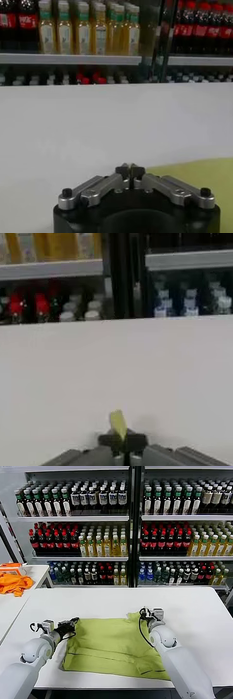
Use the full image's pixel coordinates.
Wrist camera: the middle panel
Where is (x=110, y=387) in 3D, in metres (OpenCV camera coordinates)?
(-0.005, 0.031, 0.275)

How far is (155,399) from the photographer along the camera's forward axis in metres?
0.259

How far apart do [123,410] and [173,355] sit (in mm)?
84

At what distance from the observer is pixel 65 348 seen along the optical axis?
334mm

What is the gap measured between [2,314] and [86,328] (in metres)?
0.699

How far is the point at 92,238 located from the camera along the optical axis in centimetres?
83.0

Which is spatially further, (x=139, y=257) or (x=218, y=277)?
(x=218, y=277)

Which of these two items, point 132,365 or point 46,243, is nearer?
point 132,365

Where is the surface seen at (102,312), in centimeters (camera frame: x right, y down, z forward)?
(-4.2, -10.4, 97.6)

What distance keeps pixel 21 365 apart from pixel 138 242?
1.669 feet

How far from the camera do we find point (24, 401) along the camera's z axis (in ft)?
0.881

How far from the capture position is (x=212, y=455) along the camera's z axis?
20.8 centimetres

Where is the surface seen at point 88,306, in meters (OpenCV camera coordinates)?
(-0.081, -0.123, 0.991)

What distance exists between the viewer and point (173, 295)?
3.365 feet

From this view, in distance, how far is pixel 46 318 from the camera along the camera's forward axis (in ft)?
3.072

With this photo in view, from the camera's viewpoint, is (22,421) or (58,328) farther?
(58,328)

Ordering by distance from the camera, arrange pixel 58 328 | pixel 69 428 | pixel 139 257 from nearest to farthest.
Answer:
pixel 69 428 → pixel 58 328 → pixel 139 257

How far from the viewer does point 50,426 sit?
24.1 cm

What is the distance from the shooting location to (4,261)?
872mm

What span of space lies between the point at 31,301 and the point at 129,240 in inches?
15.67

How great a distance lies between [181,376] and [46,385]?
0.365ft

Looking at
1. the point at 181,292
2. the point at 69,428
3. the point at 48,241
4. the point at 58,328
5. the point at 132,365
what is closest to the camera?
the point at 69,428

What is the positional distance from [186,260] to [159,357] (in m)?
0.565
